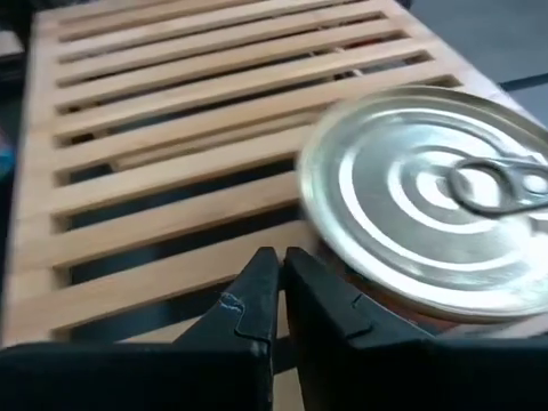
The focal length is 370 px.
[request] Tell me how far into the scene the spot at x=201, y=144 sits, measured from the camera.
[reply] From the viewpoint of this photo, the spot at x=201, y=144 is 18.7 cm away.
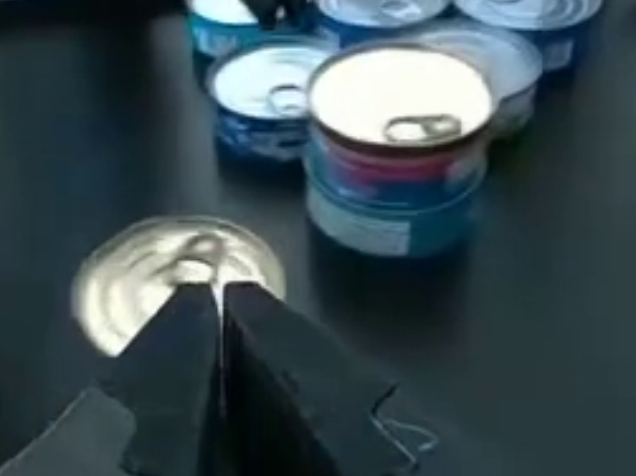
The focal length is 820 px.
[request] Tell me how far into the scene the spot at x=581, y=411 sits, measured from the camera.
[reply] From the viewpoint of this photo, the spot at x=581, y=411 is 35.7 cm away.
